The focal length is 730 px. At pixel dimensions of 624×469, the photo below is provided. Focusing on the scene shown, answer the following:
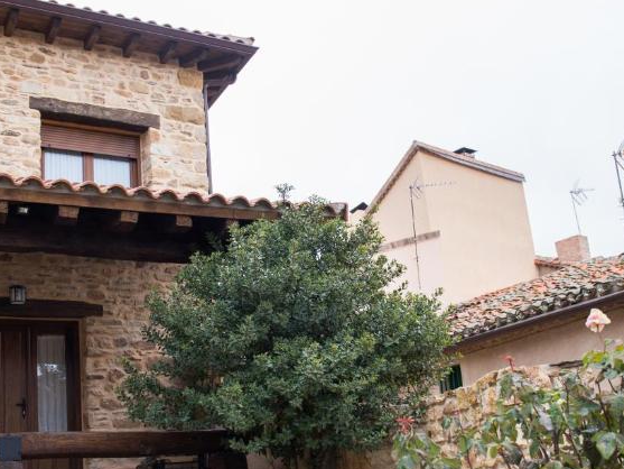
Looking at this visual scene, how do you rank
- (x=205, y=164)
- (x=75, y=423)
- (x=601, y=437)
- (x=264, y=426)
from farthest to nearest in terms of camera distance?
1. (x=205, y=164)
2. (x=75, y=423)
3. (x=264, y=426)
4. (x=601, y=437)

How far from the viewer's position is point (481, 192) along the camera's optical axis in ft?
46.7

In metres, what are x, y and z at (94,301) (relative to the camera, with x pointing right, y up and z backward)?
(-2.35, -0.72, -7.81)

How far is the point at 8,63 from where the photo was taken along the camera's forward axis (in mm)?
8244

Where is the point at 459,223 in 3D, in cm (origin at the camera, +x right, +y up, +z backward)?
(273, 18, -1375)

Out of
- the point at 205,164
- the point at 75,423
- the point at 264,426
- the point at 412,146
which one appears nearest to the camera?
the point at 264,426

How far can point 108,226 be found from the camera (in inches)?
250

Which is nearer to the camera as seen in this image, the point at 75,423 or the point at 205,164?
the point at 75,423

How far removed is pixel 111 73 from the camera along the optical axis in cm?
874

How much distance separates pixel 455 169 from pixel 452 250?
5.19 ft

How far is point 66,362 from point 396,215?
26.3 ft

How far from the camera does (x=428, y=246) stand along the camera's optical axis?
13434mm

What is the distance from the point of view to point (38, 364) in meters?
7.67

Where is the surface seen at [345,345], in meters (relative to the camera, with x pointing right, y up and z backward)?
(0.23, -0.77, -5.09)

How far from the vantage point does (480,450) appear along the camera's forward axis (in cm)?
277

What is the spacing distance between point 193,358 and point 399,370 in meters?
1.57

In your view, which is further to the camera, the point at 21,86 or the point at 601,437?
the point at 21,86

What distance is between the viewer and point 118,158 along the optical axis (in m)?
8.65

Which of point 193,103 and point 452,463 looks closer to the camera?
point 452,463

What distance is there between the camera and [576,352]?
9.03m

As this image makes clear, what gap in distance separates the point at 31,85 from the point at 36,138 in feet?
2.12

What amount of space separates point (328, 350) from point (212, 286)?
1.16 metres

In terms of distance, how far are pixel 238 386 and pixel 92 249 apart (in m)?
2.12
